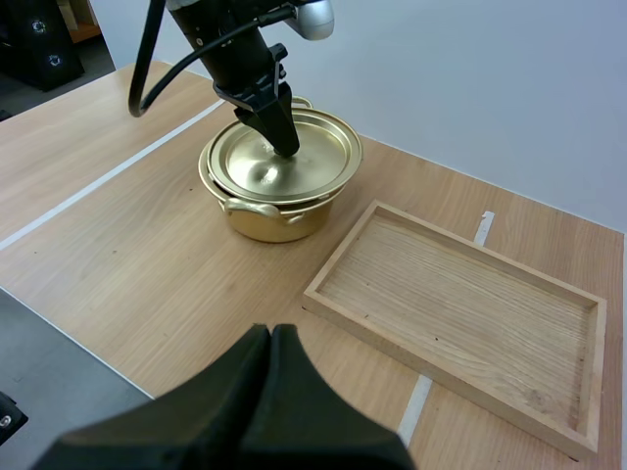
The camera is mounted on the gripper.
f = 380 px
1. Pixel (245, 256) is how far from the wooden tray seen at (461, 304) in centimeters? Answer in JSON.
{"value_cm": 23.0}
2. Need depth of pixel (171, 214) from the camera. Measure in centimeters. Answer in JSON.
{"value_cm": 44.8}
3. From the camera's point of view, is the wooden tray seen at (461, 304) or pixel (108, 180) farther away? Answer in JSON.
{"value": "pixel (108, 180)"}
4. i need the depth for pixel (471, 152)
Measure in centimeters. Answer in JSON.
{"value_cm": 51.0}
